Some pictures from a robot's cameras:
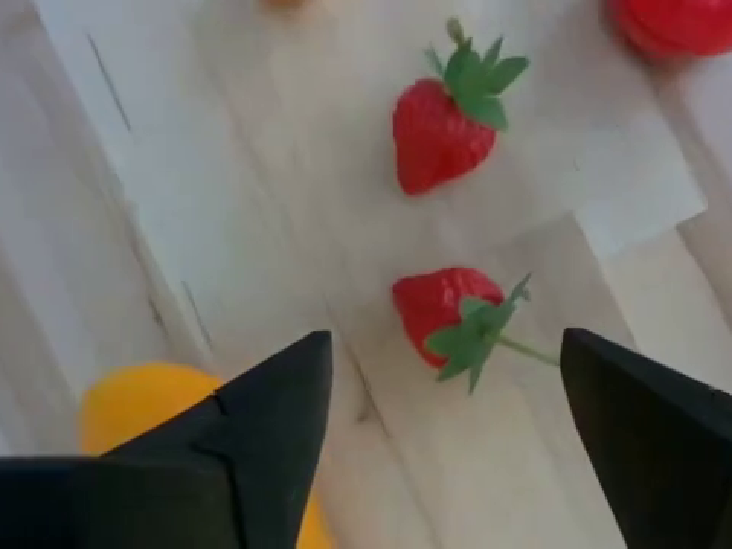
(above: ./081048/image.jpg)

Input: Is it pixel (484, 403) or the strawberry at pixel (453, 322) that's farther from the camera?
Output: pixel (484, 403)
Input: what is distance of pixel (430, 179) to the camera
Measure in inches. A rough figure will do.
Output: about 6 inches
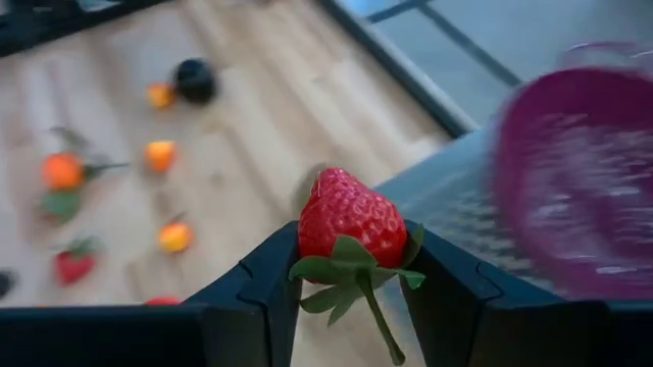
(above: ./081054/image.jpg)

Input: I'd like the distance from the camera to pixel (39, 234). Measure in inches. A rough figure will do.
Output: about 14 inches
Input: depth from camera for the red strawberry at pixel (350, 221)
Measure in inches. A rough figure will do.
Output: about 3 inches
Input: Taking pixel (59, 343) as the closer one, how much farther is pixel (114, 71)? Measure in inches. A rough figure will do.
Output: about 18 inches
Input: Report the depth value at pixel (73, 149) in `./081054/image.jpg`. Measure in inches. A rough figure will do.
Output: about 16 inches
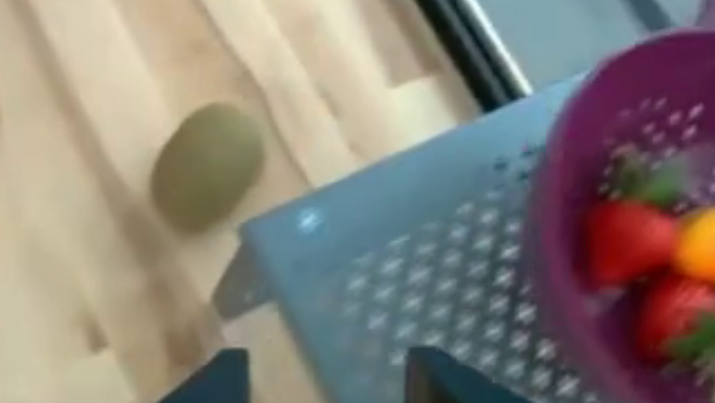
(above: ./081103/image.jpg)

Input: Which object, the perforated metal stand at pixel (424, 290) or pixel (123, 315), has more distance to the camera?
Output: pixel (123, 315)
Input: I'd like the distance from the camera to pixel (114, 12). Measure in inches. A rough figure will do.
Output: about 17 inches
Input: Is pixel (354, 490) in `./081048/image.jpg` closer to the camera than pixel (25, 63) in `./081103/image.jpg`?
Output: yes
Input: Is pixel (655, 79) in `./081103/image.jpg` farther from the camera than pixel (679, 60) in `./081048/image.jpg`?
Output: yes
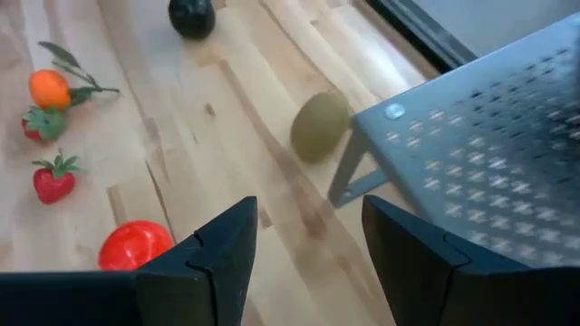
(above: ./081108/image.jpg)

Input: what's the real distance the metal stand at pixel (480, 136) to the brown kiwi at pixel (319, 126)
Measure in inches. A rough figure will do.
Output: about 6 inches
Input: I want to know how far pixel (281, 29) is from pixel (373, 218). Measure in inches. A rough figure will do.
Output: about 15 inches
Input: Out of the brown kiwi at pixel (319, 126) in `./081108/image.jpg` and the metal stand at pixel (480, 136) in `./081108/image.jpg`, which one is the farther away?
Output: the brown kiwi
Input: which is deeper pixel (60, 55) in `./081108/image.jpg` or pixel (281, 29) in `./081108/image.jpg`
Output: pixel (281, 29) in `./081108/image.jpg`
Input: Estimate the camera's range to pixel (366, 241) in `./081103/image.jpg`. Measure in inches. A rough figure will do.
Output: about 11 inches
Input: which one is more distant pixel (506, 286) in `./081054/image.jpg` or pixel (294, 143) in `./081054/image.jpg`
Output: pixel (294, 143) in `./081054/image.jpg`
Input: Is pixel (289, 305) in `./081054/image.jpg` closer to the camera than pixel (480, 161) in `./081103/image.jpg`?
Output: yes
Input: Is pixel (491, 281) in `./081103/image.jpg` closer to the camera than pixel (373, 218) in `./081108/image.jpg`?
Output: no
